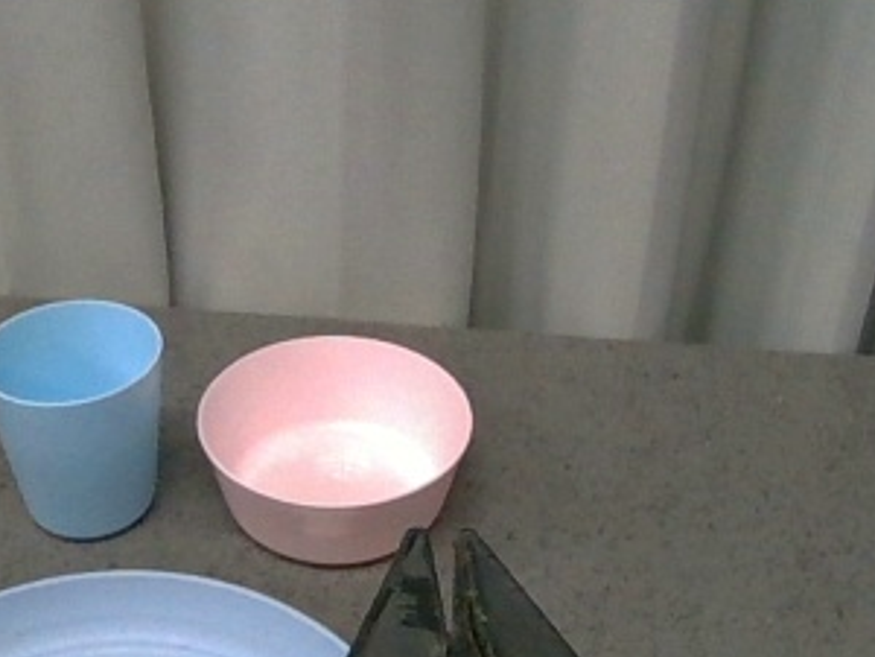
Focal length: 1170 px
Drag the cup horizontally toward the nearest side edge of the frame. Which of its sides is at the back, right or left?
right
Which vertical edge of the picture, left or right, is furthest from the cup?
right
